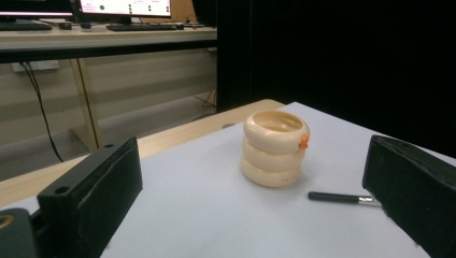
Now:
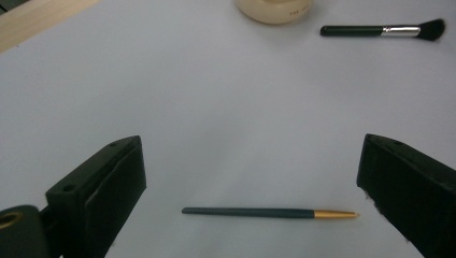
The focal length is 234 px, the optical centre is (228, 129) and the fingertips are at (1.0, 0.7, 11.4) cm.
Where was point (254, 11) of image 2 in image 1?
[254, 176]
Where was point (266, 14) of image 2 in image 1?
[264, 179]
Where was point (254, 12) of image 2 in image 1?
[254, 177]
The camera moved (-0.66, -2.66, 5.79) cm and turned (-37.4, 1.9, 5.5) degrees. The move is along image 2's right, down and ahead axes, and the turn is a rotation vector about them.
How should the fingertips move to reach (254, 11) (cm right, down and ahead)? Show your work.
In image 1: (254, 176)
Lens distortion: small
With the camera's turn undone = (254, 176) rotated by (37.4, -1.9, -5.5) degrees = (245, 12)
Disparity in x = 245 − 254 = -9 px, too small to triangulate
Depth by eye ≈ 28.2 cm
Right of the camera = (x − centre x) × depth ÷ focal length = (254 − 228) × 28.2 ÷ 234 = 3.1 cm
Down from the camera = (y − centre y) × depth ÷ focal length = (11 − 129) × 28.2 ÷ 234 = -14.2 cm
From the fingertips = (right, down, depth) − fingertips = (3.1, -14.2, 28.2) − (1.0, 0.7, 11.4) = (2.1, -14.9, 16.8) cm
Between the fingers? no
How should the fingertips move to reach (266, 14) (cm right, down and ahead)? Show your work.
In image 1: (264, 179)
Lens distortion: small, but there's too little parallax to triangulate reliably
Depth by eye ≈ 27.8 cm
Right of the camera = (x − centre x) × depth ÷ focal length = (266 − 228) × 27.8 ÷ 234 = 4.5 cm
Down from the camera = (y − centre y) × depth ÷ focal length = (14 − 129) × 27.8 ÷ 234 = -13.7 cm
From the fingertips = (right, down, depth) − fingertips = (4.5, -13.7, 27.8) − (1.0, 0.7, 11.4) = (3.5, -14.4, 16.4) cm
Between the fingers? no
